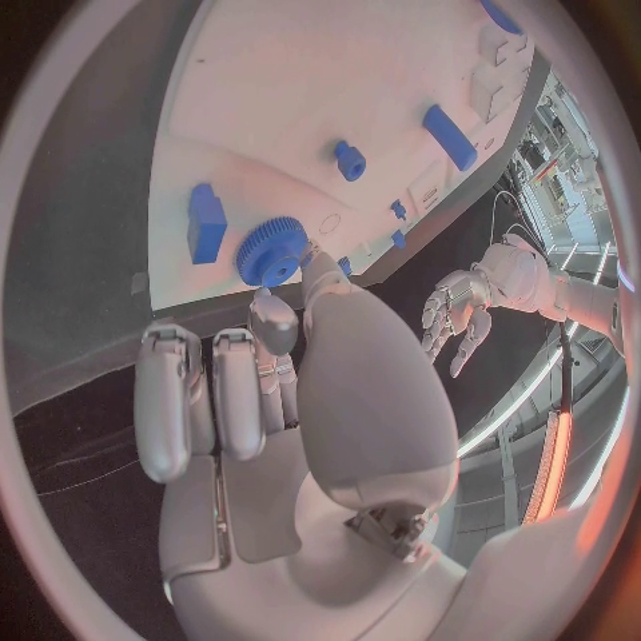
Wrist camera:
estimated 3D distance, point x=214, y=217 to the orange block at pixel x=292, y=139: not visible
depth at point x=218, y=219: 6.5 centimetres
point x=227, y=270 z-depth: 15.1 centimetres
